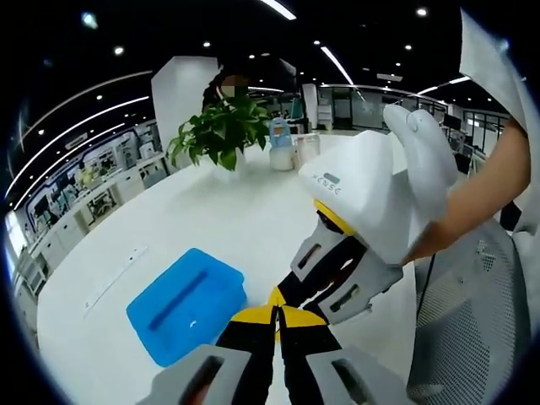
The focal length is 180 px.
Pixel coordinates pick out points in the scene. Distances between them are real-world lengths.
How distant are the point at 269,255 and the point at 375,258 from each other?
23.3 cm

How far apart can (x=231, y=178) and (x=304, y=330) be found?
0.660m

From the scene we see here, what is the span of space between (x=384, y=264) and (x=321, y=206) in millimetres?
64

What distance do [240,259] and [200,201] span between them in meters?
0.326

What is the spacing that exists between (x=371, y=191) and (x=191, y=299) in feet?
0.956

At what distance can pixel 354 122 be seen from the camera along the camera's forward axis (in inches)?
189.41

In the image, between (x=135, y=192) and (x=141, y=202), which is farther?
(x=135, y=192)

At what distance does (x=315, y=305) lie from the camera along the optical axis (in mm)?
125

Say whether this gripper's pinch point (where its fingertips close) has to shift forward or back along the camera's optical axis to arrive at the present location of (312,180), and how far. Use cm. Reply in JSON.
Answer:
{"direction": "back", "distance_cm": 3.6}

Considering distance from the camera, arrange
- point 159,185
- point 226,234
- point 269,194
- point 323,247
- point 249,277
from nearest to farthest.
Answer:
point 323,247 → point 249,277 → point 226,234 → point 269,194 → point 159,185

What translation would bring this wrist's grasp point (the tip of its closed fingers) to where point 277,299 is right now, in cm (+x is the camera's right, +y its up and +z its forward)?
(-0.5, -1.6, 3.6)

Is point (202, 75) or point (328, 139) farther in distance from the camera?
point (202, 75)

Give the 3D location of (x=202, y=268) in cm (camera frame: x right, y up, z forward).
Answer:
(-13.4, -9.0, 28.3)

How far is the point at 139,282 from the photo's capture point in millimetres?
272

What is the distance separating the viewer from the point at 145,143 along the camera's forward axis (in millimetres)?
2321

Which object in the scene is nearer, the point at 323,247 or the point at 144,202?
the point at 323,247

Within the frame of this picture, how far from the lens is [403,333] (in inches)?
6.15

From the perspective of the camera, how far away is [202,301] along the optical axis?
0.787 feet

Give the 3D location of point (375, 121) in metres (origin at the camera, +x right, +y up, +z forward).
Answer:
(3.100, 3.074, 4.503)

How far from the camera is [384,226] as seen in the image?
0.062 meters

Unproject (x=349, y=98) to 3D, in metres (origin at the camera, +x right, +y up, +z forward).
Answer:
(2.236, 3.790, 4.402)

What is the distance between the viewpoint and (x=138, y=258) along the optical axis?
1.093 ft

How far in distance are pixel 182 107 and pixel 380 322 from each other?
10.079ft

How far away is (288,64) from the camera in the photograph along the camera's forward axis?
1359mm

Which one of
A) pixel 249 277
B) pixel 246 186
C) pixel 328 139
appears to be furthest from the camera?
pixel 328 139

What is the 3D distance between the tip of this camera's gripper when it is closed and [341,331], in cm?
13.6

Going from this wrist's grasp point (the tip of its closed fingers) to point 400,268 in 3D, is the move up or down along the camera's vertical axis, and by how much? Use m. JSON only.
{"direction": "up", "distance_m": 0.025}
